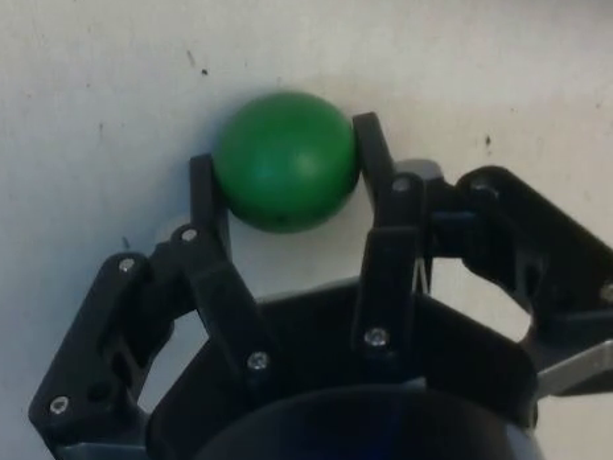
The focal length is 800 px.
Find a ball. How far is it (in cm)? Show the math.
Location: (283, 160)
Edges: (288, 91), (288, 231)
Apparent size = 231 − 91 = 140 px
Actual size ≈ 4.1 cm
Distance from the camera = focal length × actual size / apparent size = 800 × 4.1 / 140 = 23.4 cm
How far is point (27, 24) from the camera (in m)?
0.24
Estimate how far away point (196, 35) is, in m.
0.24
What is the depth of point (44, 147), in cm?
25.9
